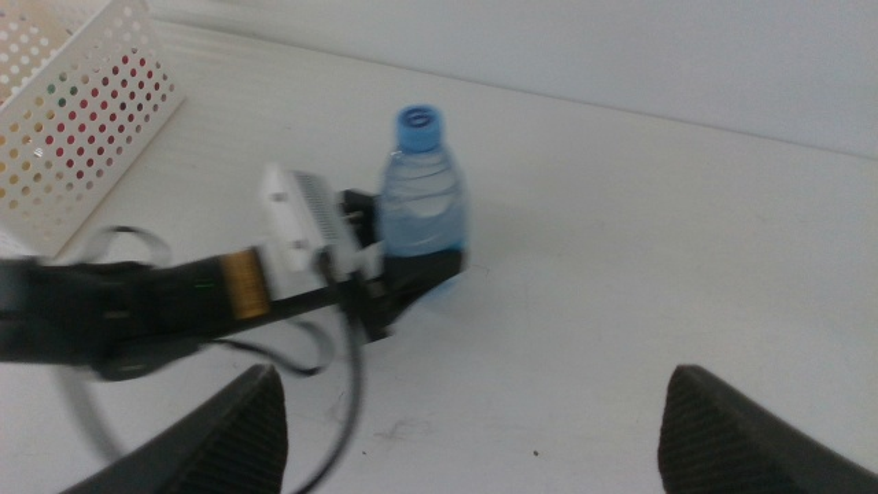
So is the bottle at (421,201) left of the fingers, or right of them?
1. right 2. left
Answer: 2
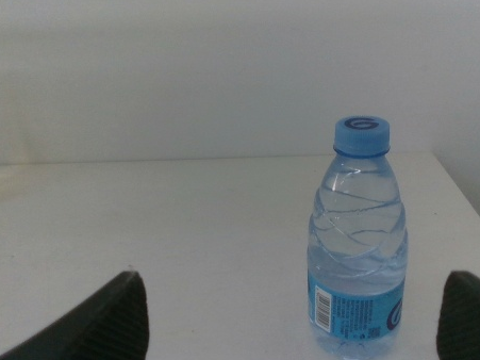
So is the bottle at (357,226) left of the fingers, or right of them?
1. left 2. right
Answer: 2
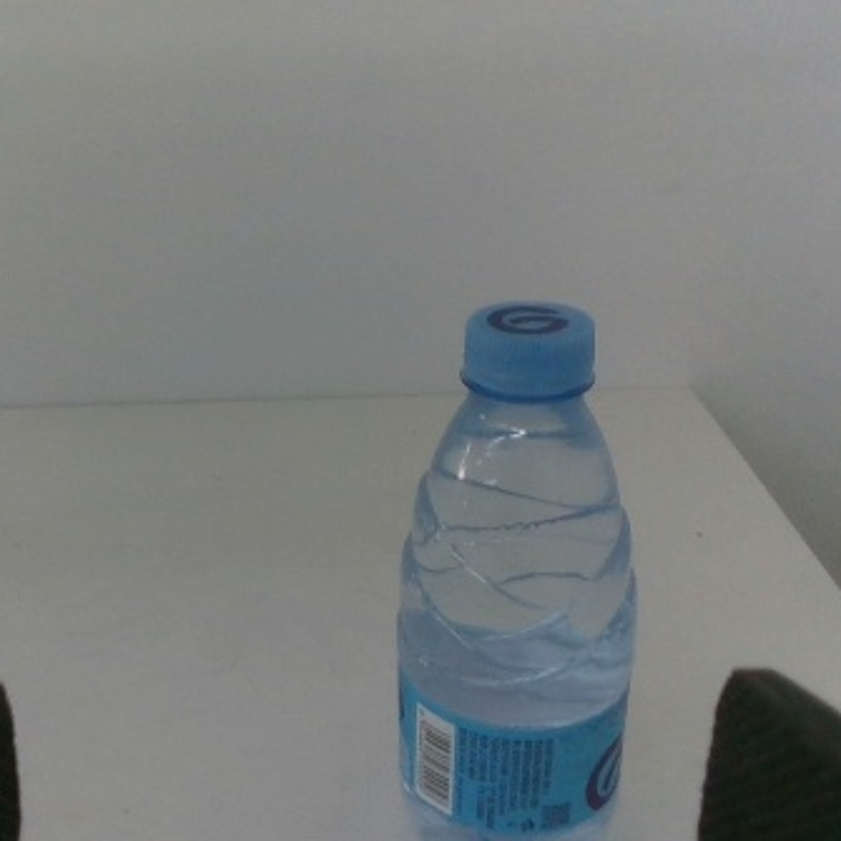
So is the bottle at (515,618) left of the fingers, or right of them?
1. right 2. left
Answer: 1
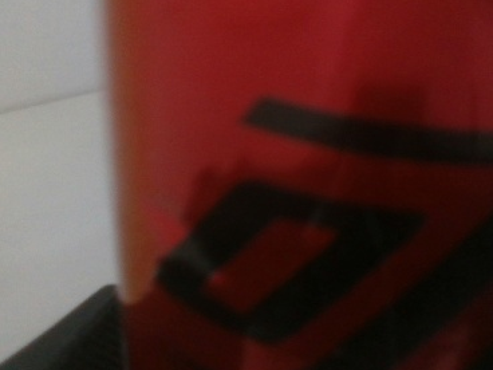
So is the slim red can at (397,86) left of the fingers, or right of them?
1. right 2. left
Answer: 1
